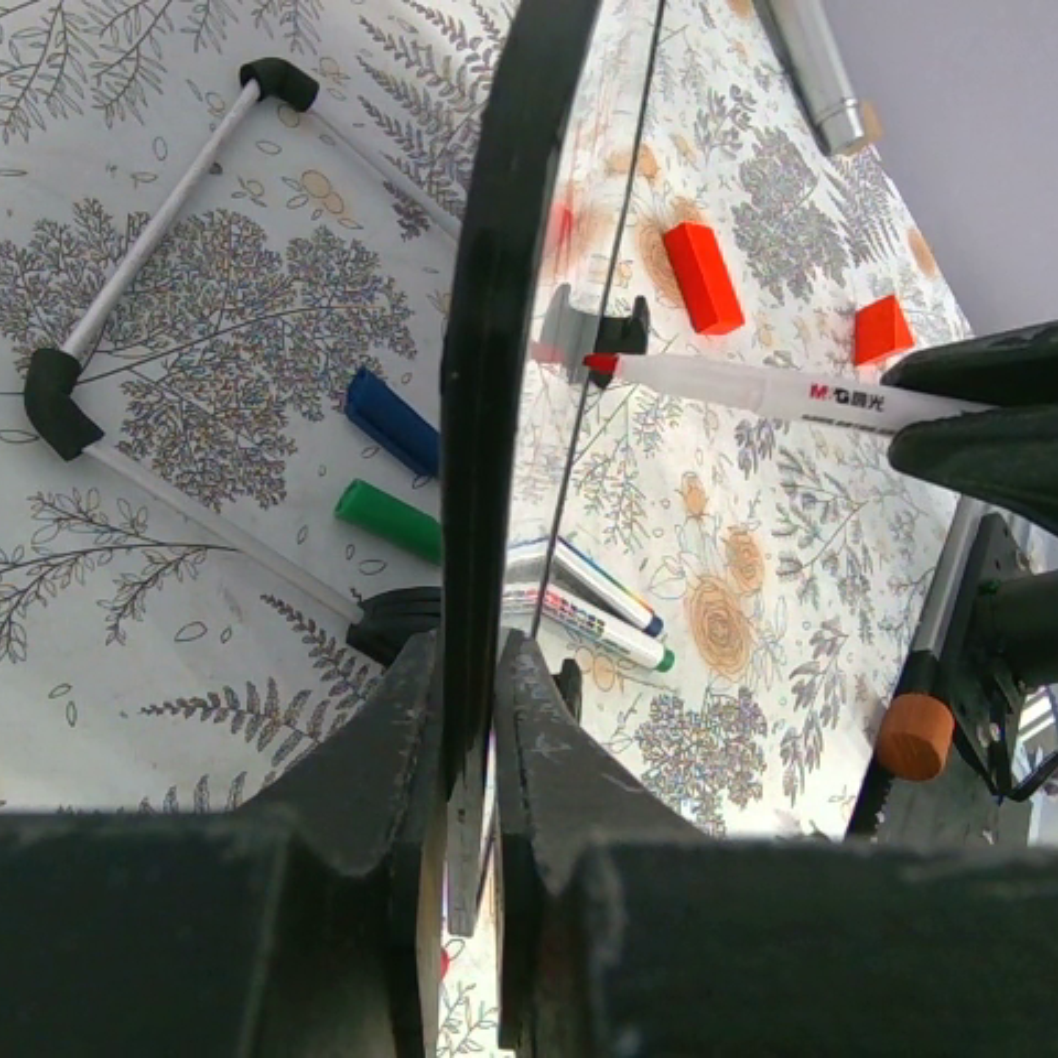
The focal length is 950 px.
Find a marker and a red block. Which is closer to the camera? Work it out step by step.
Marker: pixel (770, 391), depth ≈ 18.6 cm
Red block: pixel (693, 252), depth ≈ 43.1 cm
Depths: 18.6 < 43.1
Closer: marker
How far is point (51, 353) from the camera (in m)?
0.22
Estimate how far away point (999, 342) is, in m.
0.18
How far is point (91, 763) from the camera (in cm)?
20.3
